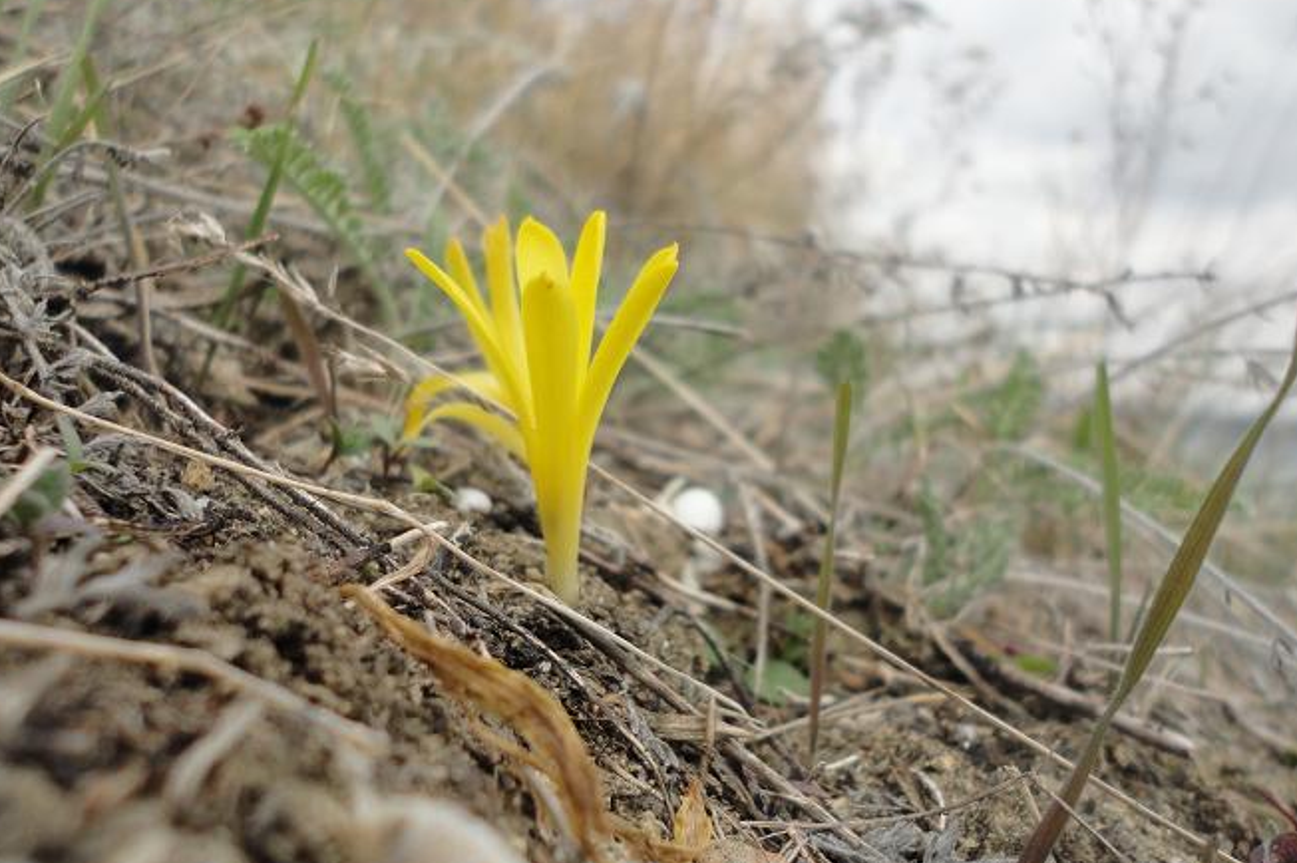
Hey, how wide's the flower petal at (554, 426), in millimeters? Roughly 8mm.
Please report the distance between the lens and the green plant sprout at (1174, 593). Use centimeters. Roughly 16.7cm.
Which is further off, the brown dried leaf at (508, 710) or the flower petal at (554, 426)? The flower petal.
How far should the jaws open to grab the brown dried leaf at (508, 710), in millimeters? Roughly 8mm.
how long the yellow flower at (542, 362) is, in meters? Roughly 0.055m.
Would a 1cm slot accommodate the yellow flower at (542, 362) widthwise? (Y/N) N.
